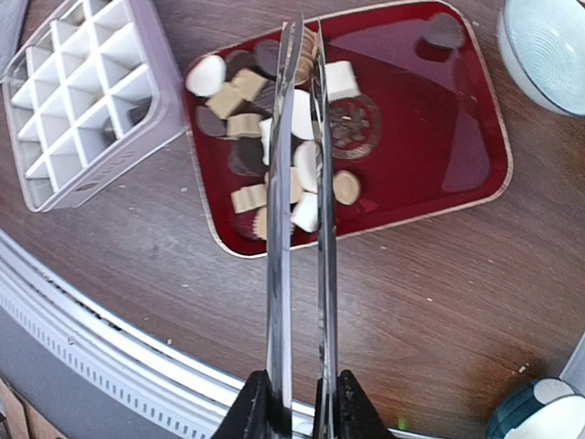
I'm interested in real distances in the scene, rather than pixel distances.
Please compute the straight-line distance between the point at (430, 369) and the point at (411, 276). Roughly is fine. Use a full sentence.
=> The vector from the point at (430, 369) to the point at (411, 276) has a length of 10 cm.
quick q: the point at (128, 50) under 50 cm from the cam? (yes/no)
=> yes
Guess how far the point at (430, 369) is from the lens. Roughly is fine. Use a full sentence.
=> The image puts the point at (430, 369) at a depth of 25 cm.
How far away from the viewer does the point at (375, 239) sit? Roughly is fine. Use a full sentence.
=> The range from the camera to the point at (375, 239) is 24 cm.
